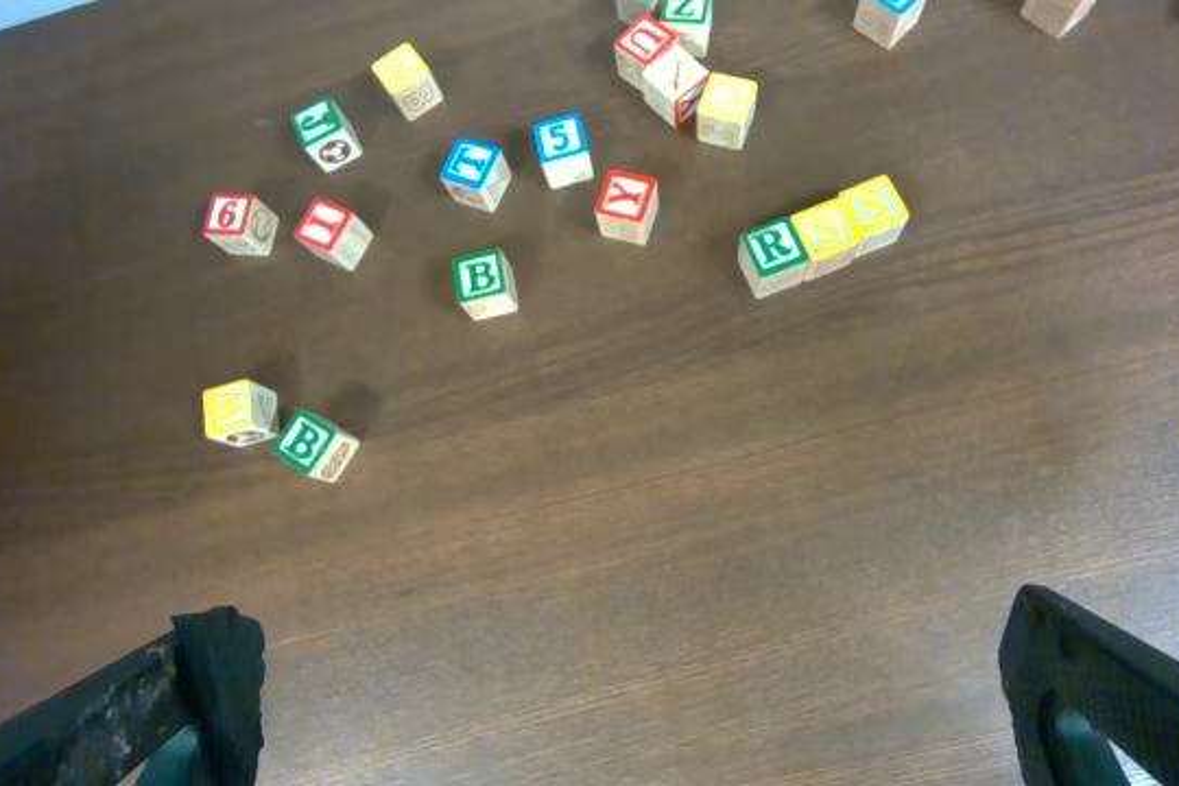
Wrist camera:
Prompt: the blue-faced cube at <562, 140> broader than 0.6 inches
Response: yes

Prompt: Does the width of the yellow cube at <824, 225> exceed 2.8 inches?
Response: no

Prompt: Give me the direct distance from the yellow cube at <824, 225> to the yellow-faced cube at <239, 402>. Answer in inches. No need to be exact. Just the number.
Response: 14

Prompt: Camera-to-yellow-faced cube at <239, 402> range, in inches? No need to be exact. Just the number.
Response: 16

